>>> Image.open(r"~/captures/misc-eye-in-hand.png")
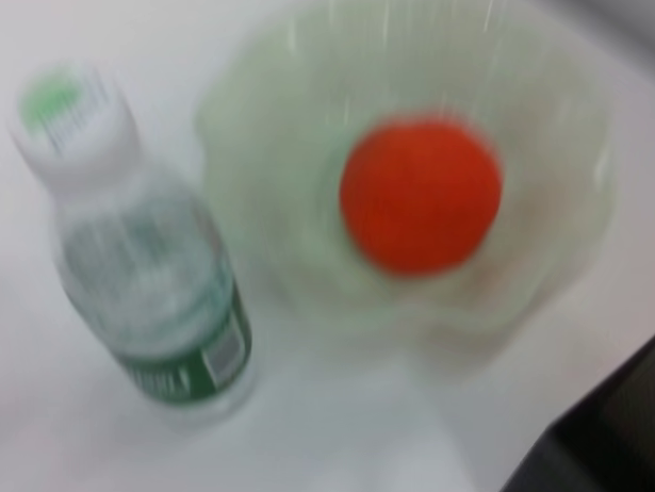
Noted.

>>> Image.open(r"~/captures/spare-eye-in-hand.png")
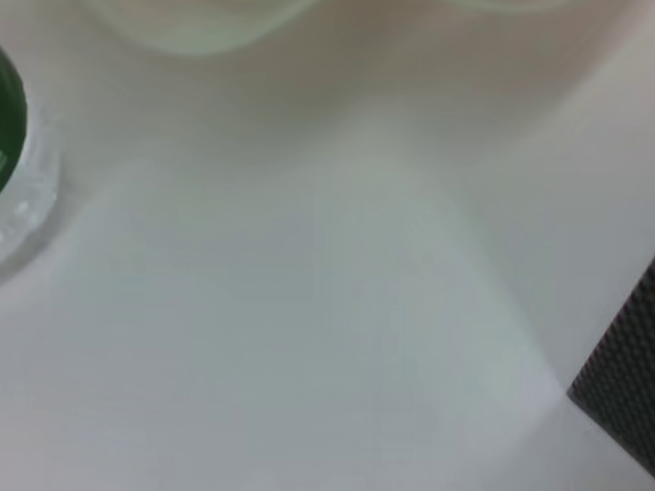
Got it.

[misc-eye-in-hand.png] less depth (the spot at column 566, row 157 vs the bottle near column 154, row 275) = the bottle near column 154, row 275
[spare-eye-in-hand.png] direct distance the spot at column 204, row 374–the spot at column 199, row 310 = 15 millimeters
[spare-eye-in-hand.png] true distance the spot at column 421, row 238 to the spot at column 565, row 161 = 38 millimeters
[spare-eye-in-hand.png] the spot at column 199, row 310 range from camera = 218 millimeters
